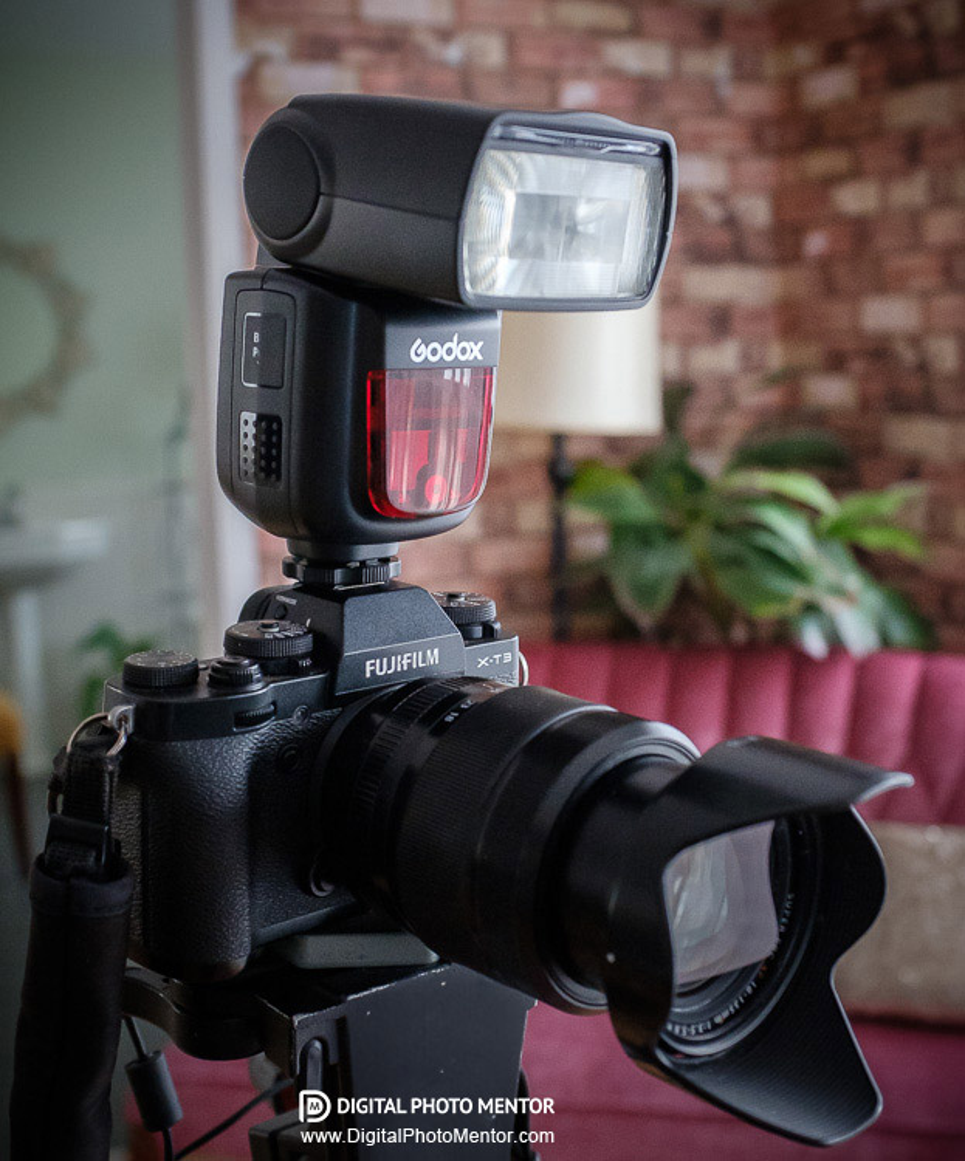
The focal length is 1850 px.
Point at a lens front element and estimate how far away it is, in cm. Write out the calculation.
Location: (721, 904)
Edge pixels: (697, 985), (744, 827)
Span in the image = √((744 − 697)² + (985 − 827)²) = 165 px
Physical span ≈ 4.4 cm
Distance = focal length × physical span ÷ span in the image = 1850 × 4.4 ÷ 165 = 49.3 cm
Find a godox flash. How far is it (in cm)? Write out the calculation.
Location: (409, 301)
Edge pixels: (247, 514), (558, 115)
Span in the image = √((558 − 247)² + (514 − 115)²) = 506 px
Physical span ≈ 14.0 cm
Distance = focal length × physical span ÷ span in the image = 1850 × 14.0 ÷ 506 = 51.2 cm
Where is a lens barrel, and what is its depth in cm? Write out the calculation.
Location: (592, 883)
Edge pixels: (336, 729), (875, 1087)
Span in the image = √((875 − 336)² + (1087 − 729)²) = 647 px
Physical span ≈ 17.0 cm
Distance = focal length × physical span ÷ span in the image = 1850 × 17.0 ÷ 647 = 48.6 cm
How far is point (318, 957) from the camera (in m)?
0.527
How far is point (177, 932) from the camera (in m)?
0.505
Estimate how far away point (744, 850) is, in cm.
49.4
